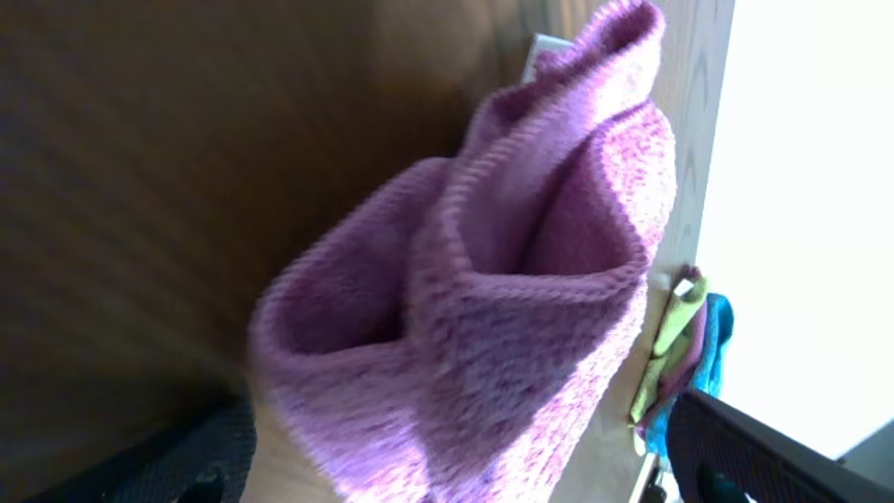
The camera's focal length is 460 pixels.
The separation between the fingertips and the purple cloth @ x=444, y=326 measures 30 millimeters.
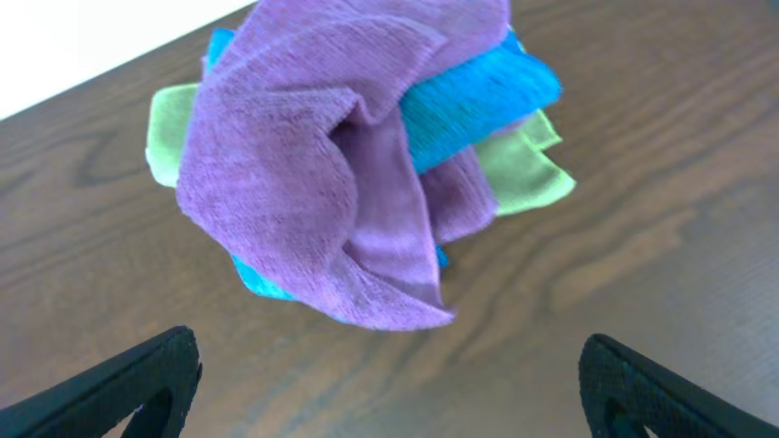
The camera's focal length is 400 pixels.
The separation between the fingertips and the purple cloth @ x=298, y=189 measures 111 millimeters.
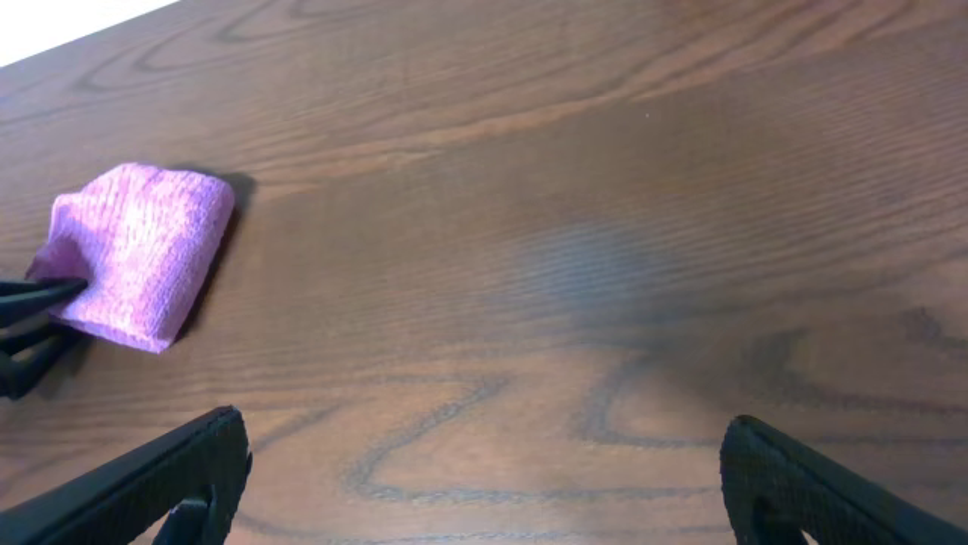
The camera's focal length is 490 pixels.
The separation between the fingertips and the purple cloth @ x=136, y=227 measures 393 millimeters.
